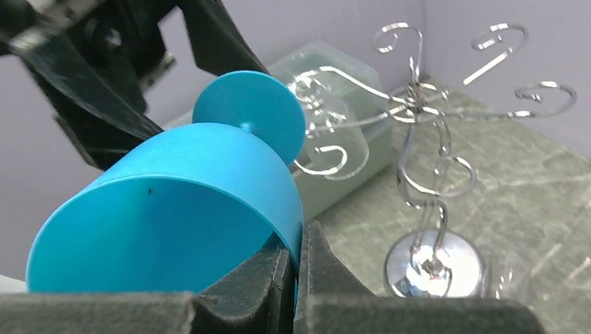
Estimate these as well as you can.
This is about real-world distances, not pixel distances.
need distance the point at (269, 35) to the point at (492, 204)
Somewhere around 48.1cm.
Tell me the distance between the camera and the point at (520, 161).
The camera is 67.5cm from the point at (520, 161).
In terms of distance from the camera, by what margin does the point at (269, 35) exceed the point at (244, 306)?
Estimated 65.3cm.
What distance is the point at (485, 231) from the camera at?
Around 60.3cm.
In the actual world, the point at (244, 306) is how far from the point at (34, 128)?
I'd say 68.6cm.
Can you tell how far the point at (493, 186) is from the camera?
It's roughly 65.5cm from the lens.
